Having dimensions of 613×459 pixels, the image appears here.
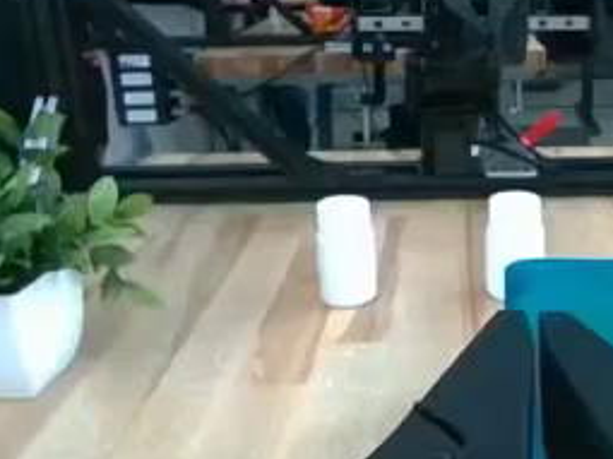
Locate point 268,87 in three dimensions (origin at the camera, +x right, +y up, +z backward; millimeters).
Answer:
(-78, 321, -1818)

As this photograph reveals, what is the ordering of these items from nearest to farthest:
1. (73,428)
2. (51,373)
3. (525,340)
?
1. (525,340)
2. (73,428)
3. (51,373)

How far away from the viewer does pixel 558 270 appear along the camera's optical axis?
41.0 centimetres

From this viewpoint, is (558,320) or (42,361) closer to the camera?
(558,320)

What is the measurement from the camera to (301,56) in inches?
67.08

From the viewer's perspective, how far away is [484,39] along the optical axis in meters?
0.535

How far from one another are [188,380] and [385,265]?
19.6 centimetres

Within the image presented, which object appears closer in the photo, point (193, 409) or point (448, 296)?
point (193, 409)

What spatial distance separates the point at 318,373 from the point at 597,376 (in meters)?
0.402

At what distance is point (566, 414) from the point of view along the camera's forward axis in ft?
0.268

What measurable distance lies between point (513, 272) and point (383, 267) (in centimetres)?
20.2

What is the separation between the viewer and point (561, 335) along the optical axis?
0.091 metres

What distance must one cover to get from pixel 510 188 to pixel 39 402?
456mm

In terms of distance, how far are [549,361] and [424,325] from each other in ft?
1.423

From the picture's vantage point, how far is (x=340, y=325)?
1.730 ft

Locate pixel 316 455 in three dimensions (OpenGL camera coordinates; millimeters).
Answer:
(6, -112, -398)

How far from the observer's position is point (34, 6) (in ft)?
2.449

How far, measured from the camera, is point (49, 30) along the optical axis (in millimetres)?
754

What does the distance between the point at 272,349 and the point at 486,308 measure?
0.145 m

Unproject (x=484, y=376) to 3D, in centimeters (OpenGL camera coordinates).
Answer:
(1.9, -1.5, -8.0)

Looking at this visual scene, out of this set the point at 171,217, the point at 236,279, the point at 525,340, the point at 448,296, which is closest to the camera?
the point at 525,340

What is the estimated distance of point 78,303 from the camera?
502mm
